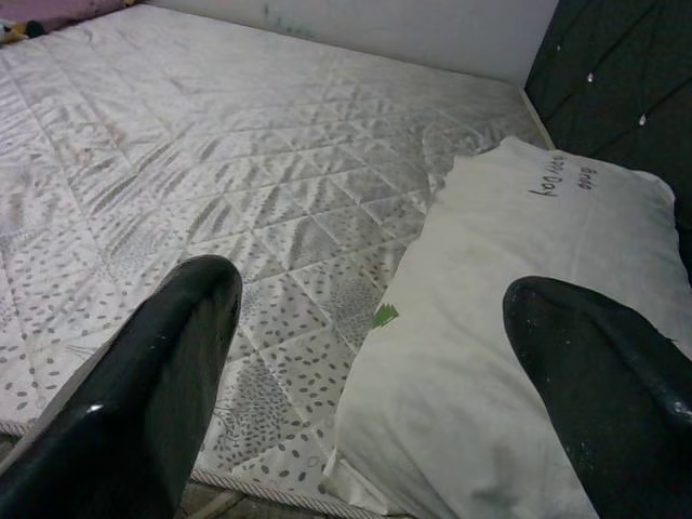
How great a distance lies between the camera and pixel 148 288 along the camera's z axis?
52.1cm

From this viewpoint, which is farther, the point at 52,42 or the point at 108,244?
the point at 52,42

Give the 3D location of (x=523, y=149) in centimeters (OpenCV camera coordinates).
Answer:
(26.6, -16.6, 66.0)

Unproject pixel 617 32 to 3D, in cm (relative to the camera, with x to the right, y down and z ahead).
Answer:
(53.8, -45.1, 86.7)

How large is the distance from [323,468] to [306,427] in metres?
0.04

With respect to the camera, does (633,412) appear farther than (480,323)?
No

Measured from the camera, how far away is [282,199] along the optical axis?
0.70 meters

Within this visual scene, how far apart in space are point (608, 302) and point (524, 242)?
0.39 meters

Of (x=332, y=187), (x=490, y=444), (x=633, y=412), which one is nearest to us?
(x=633, y=412)

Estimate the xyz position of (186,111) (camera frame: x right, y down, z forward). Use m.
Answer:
(-0.322, -0.297, 0.879)

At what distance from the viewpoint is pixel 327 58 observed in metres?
1.27

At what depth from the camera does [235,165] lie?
0.76 meters

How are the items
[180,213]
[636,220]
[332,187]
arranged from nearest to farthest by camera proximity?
[636,220] < [180,213] < [332,187]

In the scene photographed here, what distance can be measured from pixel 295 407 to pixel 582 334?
1.297 feet

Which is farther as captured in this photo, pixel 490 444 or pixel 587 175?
pixel 587 175

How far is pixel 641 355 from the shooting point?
0.216 ft

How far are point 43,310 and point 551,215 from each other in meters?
0.56

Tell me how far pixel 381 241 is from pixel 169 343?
1.987 feet

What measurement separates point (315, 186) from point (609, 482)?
703 mm

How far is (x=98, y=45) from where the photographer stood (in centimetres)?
106.9

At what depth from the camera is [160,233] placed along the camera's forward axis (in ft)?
1.96

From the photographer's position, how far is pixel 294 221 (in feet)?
2.18

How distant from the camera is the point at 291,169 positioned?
778 mm
